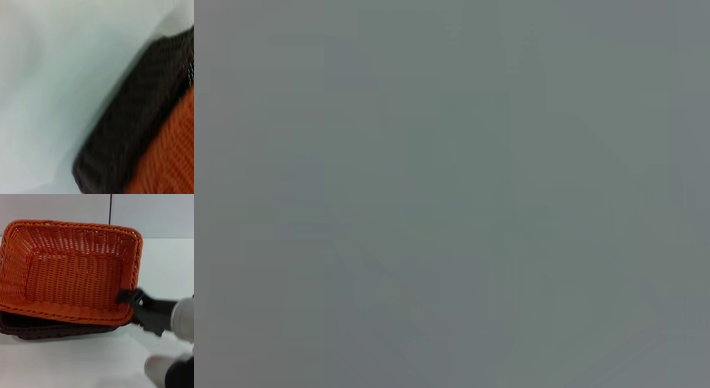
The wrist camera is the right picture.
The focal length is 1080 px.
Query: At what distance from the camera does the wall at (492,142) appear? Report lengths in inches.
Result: about 19.8 in
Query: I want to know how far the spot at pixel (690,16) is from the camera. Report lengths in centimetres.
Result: about 47.3 cm
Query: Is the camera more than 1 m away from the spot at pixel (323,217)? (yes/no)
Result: no
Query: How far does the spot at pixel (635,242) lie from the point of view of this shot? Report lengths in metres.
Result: about 0.487 m
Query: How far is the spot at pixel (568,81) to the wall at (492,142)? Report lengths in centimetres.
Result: about 4.5 cm
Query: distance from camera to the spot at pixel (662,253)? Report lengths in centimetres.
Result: about 48.4 cm
